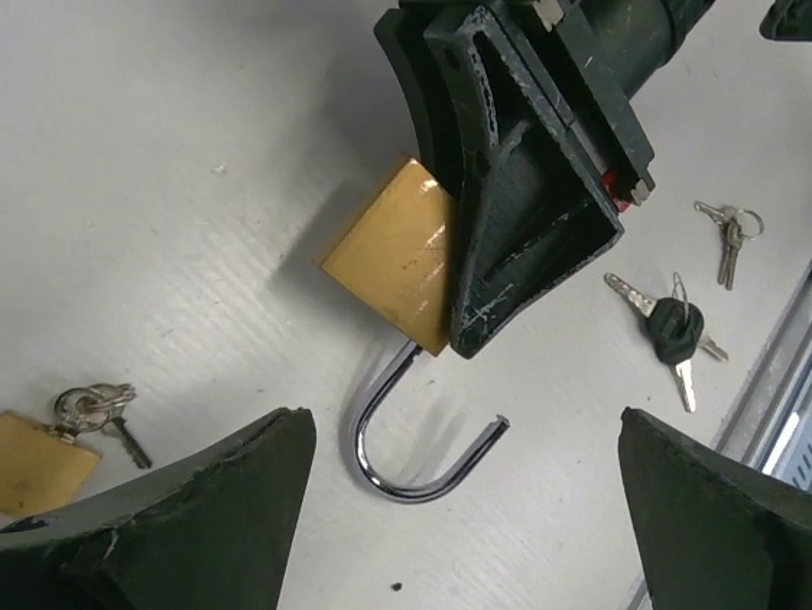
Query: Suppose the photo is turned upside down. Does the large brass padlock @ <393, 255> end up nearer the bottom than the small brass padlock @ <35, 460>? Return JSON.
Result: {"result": "yes"}
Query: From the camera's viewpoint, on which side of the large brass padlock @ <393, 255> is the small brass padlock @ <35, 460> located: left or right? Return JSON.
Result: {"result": "left"}
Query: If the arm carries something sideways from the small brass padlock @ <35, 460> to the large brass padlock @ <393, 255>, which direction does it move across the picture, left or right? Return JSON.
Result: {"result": "right"}
